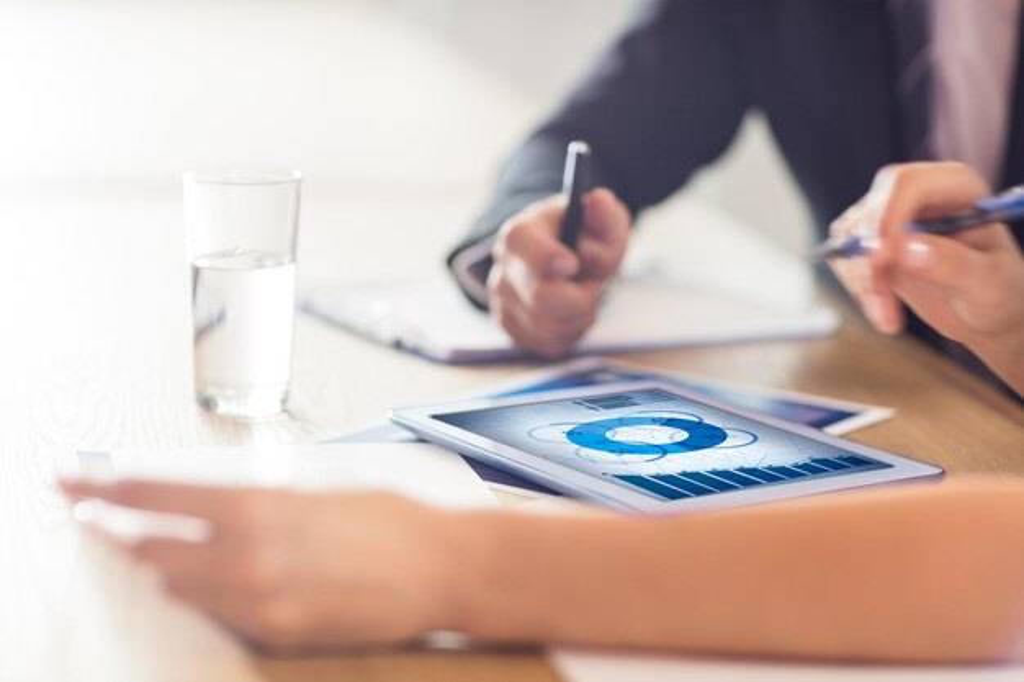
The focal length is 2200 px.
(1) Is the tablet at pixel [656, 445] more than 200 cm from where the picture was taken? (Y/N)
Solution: N
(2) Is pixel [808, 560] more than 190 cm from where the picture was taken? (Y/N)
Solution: N
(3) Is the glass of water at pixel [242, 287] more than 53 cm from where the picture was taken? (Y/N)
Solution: Y
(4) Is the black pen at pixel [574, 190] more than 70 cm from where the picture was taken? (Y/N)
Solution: Y
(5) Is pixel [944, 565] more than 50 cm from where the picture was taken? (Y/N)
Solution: Y
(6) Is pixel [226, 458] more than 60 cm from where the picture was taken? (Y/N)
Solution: Y
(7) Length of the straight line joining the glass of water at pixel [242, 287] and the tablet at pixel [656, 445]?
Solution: The distance is about 23.1 cm.
